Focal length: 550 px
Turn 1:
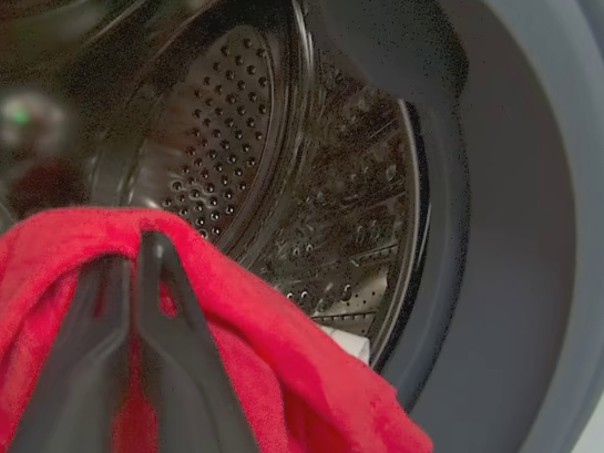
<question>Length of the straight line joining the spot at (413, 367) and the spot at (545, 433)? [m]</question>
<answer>0.069 meters.</answer>
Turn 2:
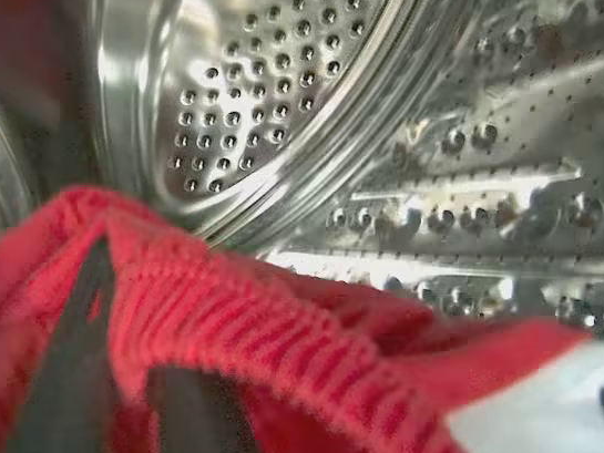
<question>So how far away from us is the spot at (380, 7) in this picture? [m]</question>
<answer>0.277 meters.</answer>
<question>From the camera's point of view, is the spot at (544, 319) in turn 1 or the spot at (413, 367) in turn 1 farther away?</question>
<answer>The spot at (413, 367) in turn 1.</answer>
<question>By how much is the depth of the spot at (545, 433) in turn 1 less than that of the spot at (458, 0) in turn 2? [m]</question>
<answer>0.074 meters.</answer>
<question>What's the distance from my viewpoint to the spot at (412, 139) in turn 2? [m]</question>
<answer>0.295 meters.</answer>
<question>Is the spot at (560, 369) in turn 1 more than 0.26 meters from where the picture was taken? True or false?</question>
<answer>False.</answer>
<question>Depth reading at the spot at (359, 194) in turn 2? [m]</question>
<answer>0.309 meters.</answer>
